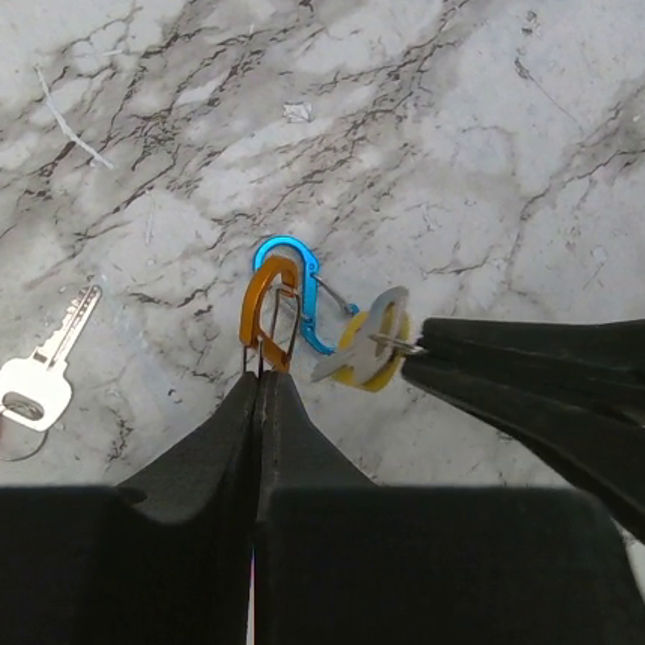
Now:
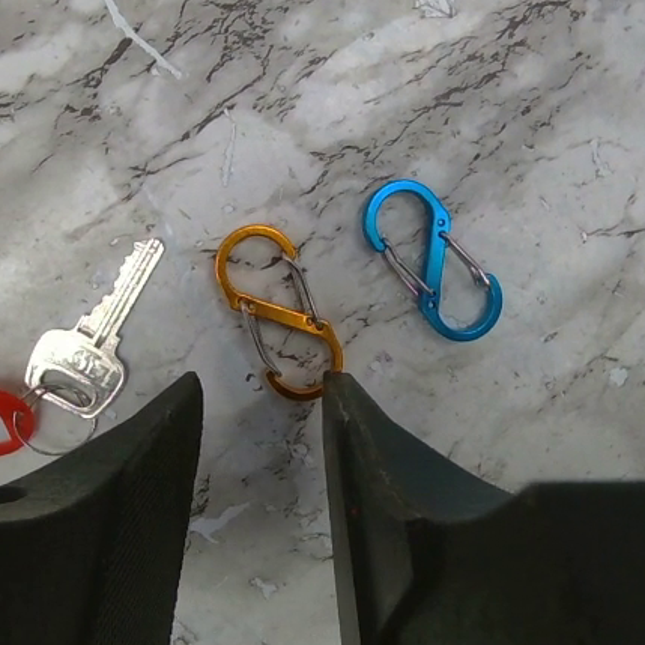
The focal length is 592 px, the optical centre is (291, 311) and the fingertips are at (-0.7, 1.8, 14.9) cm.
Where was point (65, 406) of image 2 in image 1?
[21, 421]
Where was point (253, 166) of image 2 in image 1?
[168, 230]
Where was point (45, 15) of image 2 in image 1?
[11, 127]
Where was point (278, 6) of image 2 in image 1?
[183, 117]
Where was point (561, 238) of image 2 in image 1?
[407, 276]
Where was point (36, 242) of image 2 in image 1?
[1, 292]
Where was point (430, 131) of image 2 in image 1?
[301, 201]
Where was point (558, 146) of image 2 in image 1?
[397, 209]
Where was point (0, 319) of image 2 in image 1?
out of view
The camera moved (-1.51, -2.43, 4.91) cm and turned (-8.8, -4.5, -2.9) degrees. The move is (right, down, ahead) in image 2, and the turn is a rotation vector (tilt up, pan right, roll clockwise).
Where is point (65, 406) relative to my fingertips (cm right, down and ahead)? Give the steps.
Match in image 1: (21, 421)
Lens distortion: small
Corrected for the turn = (21, 421) rotated by (8.8, 4.5, 2.9) degrees = (76, 315)
Disparity in y = 315 - 406 = -91 px
Pixels from centre = 315 - 311 = 4 px
Depth = (focal length * move down - pixels from centre * move ahead) / disparity = (592 * (-2.43) - 4 * 4.91) / (-91) = (-1438.56 - 19.64) / (-91) = -1458.2 / (-91) = 16.0 cm
Right of the camera = (x - centre x) * depth / focal length = (65 - 291) * 16.0 / 592 = -6.1 cm
Down from the camera = (y - centre y) * depth / focal length = (406 - 311) * 16.0 / 592 = 2.6 cm
From the fingertips = (right, down, depth) - fingertips = (-6.1, 2.6, 16.0) - (-0.7, 1.8, 14.9) = (-5.4, 0.8, 1.1) cm
Between the fingers? no
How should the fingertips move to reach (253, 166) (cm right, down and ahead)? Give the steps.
Match in image 1: (168, 230)
Lens distortion: small
Corrected for the turn = (168, 230) rotated by (8.8, 4.5, 2.9) degrees = (219, 131)
Disparity in y = 131 - 166 = -35 px
Pixels from centre = 131 - 311 = -180 px
Depth = (focal length * move down - pixels from centre * move ahead) / disparity = (592 * (-2.43) - (-180) * 4.91) / (-35) = (-1438.56 - (-883.8)) / (-35) = -554.76 / (-35) = 15.9 cm
Right of the camera = (x - centre x) * depth / focal length = (253 - 291) * 15.9 / 592 = -1.0 cm
Down from the camera = (y - centre y) * depth / focal length = (166 - 311) * 15.9 / 592 = -3.9 cm
From the fingertips = (right, down, depth) - fingertips = (-1.0, -3.9, 15.9) - (-0.7, 1.8, 14.9) = (-0.3, -5.7, 1.0) cm
Between the fingers? no
